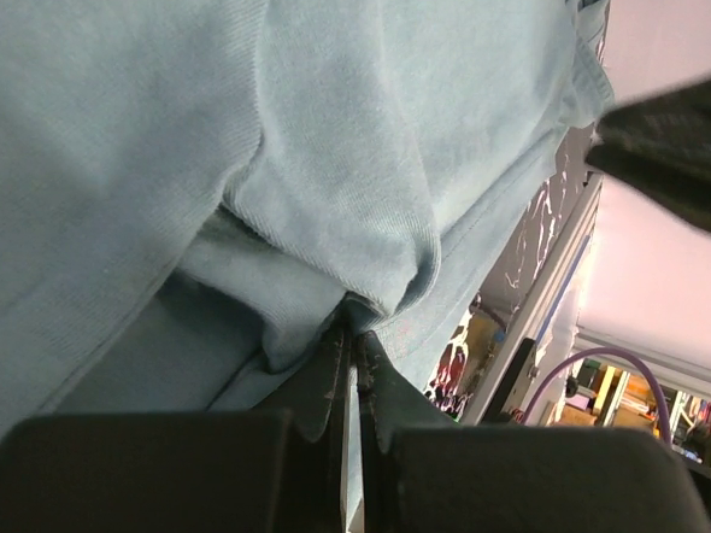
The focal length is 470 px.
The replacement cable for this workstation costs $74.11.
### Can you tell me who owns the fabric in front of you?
I can't tell who owns the fabric from what I see.

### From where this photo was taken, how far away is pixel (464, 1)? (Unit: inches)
6 inches

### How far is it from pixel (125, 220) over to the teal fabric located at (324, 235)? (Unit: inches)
2 inches

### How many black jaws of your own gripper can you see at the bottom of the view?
Two jaws

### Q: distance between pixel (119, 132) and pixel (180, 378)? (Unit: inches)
2 inches

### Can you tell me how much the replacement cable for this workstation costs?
The replacement cable costs $74.11.

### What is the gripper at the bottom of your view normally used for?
It is normally used for grasping and holding objects.

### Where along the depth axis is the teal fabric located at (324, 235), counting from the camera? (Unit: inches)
5 inches

